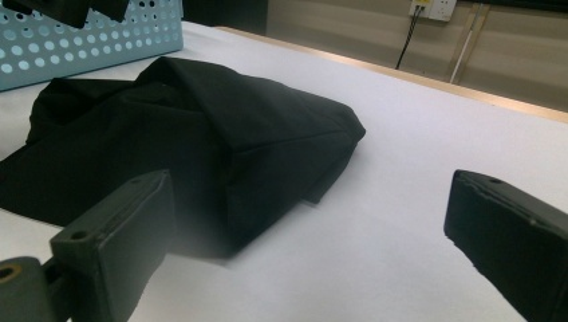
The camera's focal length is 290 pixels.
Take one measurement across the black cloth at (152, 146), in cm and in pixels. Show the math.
Real size ≈ 24.8 cm
Edges: (31, 126), (335, 178)
Apparent size = √((335 − 31)² + (178 − 126)²) = 308 px
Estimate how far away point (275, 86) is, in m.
0.24
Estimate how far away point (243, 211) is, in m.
0.17
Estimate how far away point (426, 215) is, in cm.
19.6
